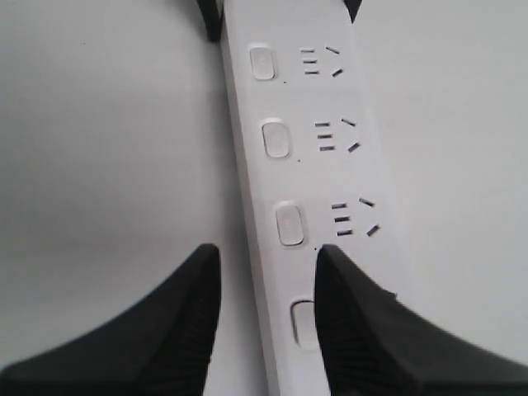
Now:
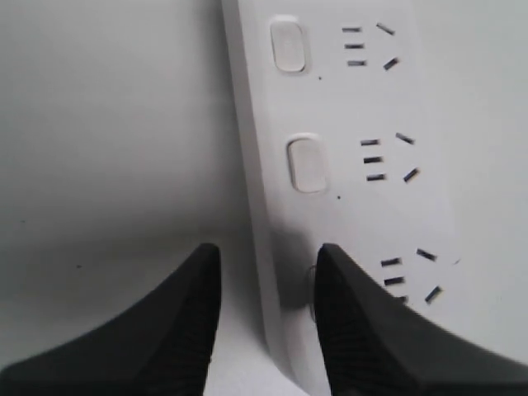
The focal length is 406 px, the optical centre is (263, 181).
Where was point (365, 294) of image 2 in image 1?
on the gripper
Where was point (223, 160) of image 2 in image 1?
[242, 301]
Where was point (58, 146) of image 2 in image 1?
[113, 299]
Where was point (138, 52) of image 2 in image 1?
[174, 217]
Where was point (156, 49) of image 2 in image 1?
[188, 213]
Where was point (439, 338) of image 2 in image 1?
on the gripper
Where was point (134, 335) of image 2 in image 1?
on the gripper
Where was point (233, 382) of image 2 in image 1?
out of view
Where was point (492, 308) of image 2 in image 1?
out of view
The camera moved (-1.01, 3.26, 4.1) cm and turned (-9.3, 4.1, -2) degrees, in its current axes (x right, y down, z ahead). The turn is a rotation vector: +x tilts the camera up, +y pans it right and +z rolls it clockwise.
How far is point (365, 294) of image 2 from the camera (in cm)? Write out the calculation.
Same point in image 1: it moves with the camera, so can't triangulate
Estimated depth ≈ 8.7 cm
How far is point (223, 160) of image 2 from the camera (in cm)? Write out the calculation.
Same point in image 1: (242, 301)
Lens distortion: small
With the camera's turn undone = (242, 301) rotated by (9.3, -4.1, 2) degrees = (211, 231)
Shift in y = 231 - 160 = 71 px
Pixels from centre = 231 - 181 = 50 px
Depth = (focal length · move down - pixels from centre · move ahead) / shift = (406 · 3.26 - 50 · 4.1) / 71 = (1323.56 - 205) / 71 = 1118.56 / 71 = 15.8 cm
